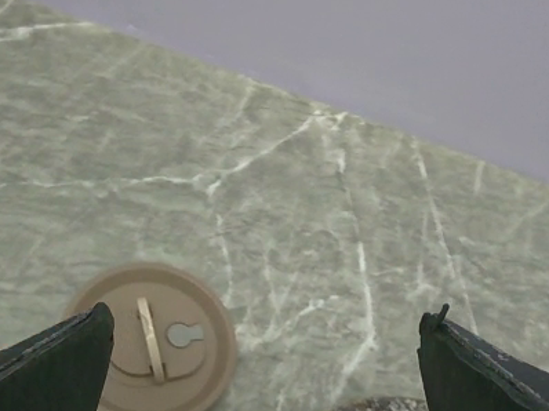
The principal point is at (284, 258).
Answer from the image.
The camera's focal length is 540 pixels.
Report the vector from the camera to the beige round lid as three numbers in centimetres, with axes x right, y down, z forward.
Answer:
[-7.3, 6.2, 35.5]
